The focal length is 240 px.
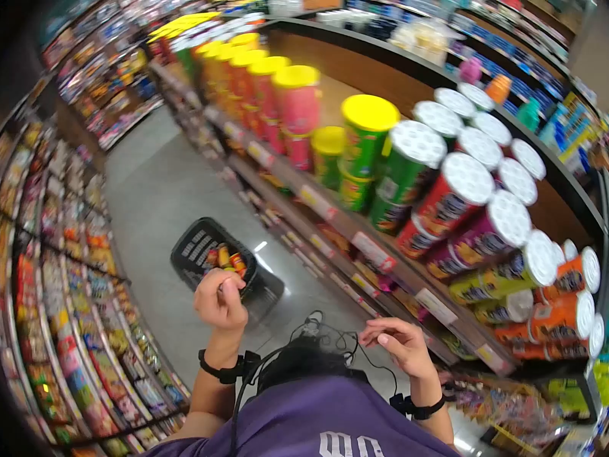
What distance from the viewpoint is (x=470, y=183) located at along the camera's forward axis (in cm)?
21.5

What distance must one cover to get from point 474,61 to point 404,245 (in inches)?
28.18

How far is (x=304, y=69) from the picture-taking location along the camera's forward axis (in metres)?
0.322

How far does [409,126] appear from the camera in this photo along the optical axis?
0.257 metres

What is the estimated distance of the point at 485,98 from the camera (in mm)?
289

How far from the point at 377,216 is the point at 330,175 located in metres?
0.116

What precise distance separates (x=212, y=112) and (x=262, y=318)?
4.211 feet

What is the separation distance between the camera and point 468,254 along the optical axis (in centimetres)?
26.3

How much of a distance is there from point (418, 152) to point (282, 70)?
25.9cm

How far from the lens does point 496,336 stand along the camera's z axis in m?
0.314

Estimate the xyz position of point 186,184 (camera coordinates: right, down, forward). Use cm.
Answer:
(-130.2, -46.9, 231.2)

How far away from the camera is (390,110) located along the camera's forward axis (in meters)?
0.263

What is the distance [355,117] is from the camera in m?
0.262

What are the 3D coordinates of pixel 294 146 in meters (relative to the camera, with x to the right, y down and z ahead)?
(-0.021, -0.164, 0.449)

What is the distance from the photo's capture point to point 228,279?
0.279m

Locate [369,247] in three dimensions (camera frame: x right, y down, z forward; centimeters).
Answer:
(12.7, 3.7, 44.6)
